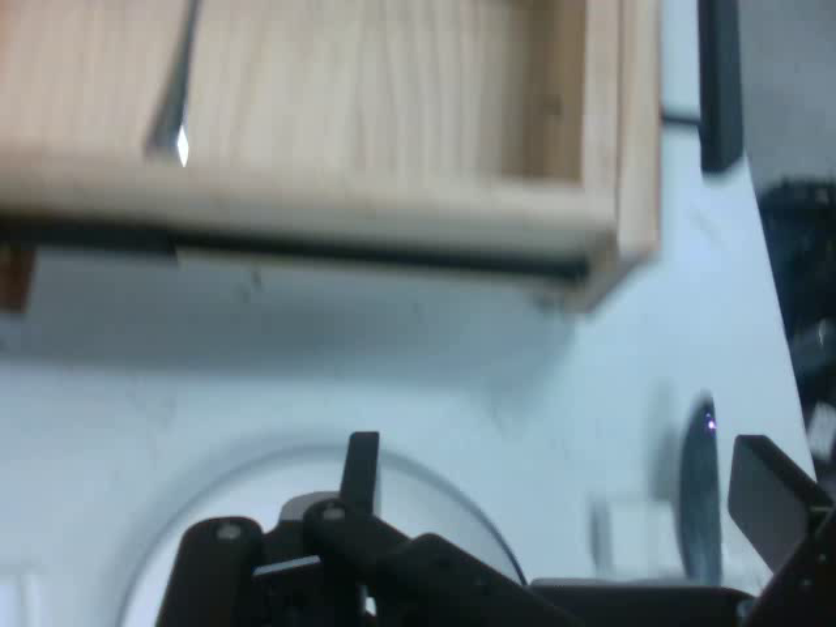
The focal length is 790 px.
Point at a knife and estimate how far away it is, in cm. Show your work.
Position in the image: (699, 512)
Edges: (678, 492), (718, 490)
Size in pixels = √((718 − 678)² + (492 − 490)²) = 40 px
Real size ≈ 1.7 cm
Distance from the camera = focal length × real size / size in pixels = 790 × 1.7 / 40 = 33.6 cm
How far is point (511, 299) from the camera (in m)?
0.404
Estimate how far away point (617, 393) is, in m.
0.392
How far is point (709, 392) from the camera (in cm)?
39.4
